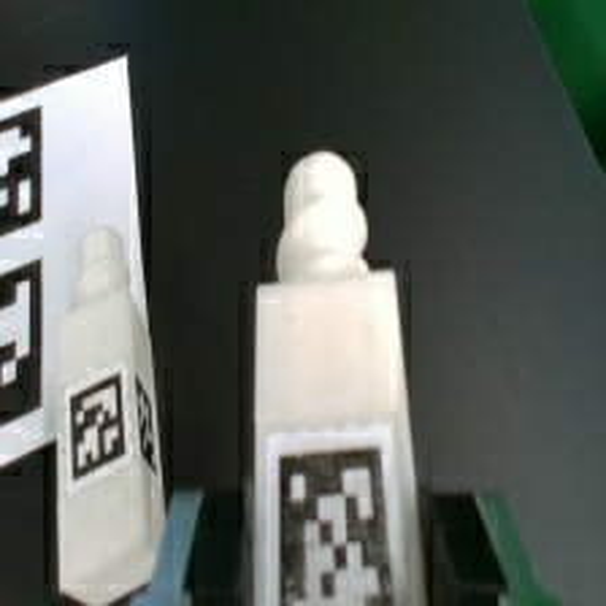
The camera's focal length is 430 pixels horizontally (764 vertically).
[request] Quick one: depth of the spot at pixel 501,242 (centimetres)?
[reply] approximately 22.0 cm
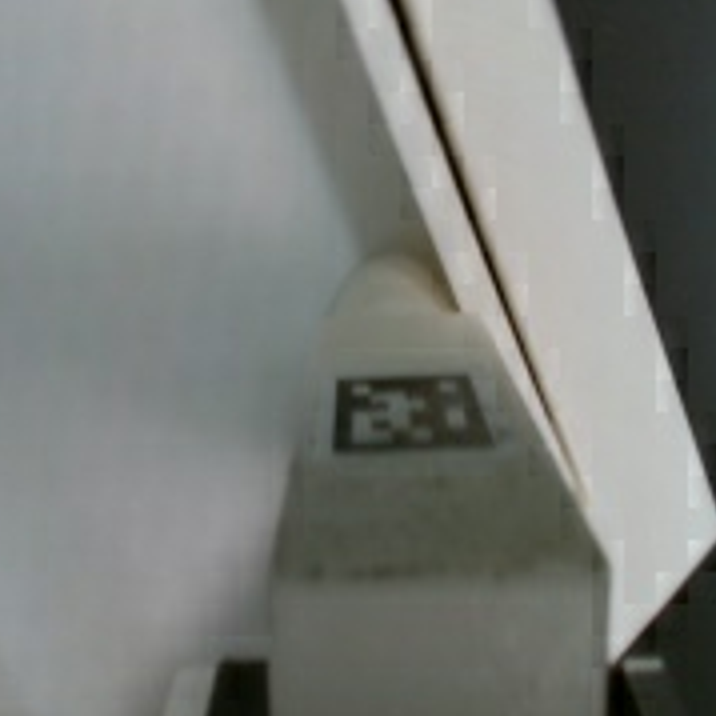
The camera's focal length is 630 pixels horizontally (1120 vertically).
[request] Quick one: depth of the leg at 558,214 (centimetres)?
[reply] approximately 11.7 cm
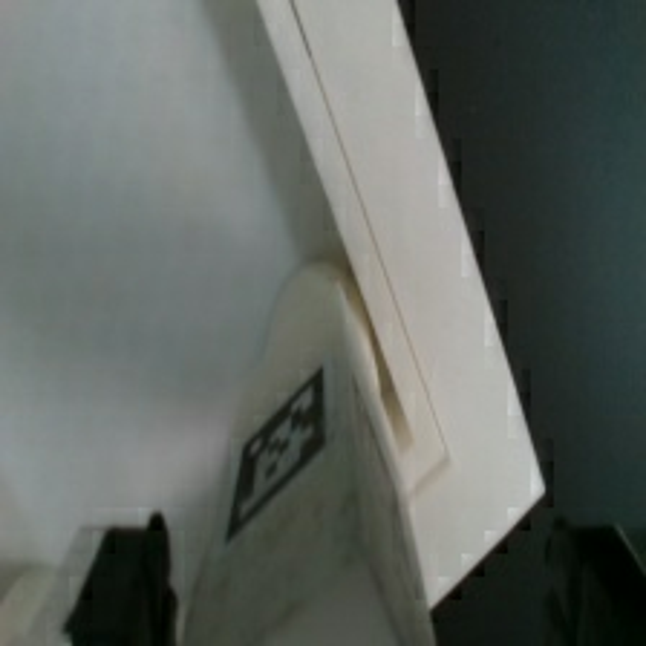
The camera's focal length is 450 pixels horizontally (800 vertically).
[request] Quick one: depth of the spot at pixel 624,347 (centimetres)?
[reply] approximately 15.2 cm
